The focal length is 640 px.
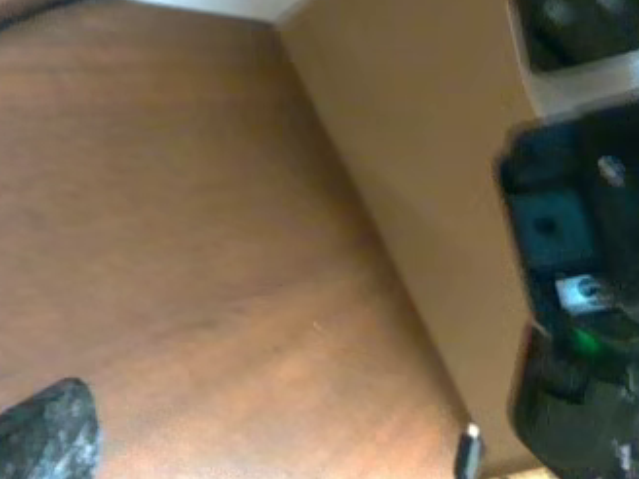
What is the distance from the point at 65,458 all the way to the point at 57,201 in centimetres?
57.2

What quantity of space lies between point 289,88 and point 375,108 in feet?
0.470

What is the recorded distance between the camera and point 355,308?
92.0 cm

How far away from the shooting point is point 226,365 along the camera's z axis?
2.275 ft

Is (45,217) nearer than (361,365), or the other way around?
(45,217)

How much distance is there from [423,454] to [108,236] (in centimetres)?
53.3

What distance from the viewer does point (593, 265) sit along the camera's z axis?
202 mm

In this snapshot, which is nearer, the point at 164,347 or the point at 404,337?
the point at 164,347

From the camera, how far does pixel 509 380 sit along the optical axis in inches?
38.58

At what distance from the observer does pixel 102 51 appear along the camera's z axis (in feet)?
2.432

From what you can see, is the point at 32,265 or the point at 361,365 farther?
the point at 361,365

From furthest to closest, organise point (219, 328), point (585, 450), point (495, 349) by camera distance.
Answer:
1. point (495, 349)
2. point (219, 328)
3. point (585, 450)

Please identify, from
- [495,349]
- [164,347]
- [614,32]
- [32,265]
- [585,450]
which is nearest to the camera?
[614,32]

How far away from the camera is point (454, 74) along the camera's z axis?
938 millimetres

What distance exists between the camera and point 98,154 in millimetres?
676

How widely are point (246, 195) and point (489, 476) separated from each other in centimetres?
60.5

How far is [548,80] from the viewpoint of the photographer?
22.2cm

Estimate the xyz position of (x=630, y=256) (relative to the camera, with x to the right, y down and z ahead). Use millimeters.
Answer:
(93, 5, 181)

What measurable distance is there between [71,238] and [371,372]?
44.4 cm

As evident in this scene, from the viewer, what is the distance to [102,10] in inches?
30.25

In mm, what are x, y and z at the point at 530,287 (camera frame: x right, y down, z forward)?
(73, 16, 213)

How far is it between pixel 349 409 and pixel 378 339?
0.465 ft

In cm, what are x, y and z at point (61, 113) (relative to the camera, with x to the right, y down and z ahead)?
(-26.1, -12.9, 66.2)
